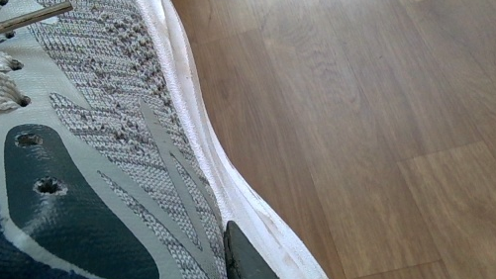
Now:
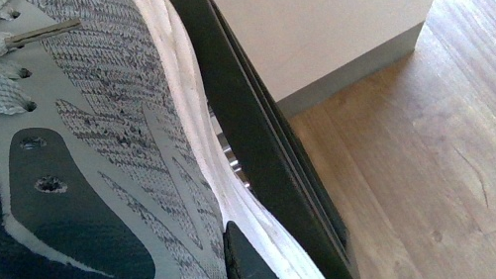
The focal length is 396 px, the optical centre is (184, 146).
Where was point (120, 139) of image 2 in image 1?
moved
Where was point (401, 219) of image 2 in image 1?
hidden
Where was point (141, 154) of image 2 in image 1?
moved
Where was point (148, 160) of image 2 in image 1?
moved
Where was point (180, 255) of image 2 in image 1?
moved
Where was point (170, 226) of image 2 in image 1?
moved
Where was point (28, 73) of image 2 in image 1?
moved
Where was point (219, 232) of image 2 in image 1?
on the gripper
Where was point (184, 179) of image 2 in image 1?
moved
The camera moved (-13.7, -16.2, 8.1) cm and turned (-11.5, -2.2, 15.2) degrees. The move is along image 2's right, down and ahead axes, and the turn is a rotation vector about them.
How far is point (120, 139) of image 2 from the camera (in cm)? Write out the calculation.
Match in image 1: it moved, so can't triangulate
Estimated depth: about 8.8 cm
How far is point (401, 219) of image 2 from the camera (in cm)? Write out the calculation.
Match in image 1: hidden, so can't triangulate
Estimated depth: about 64.2 cm
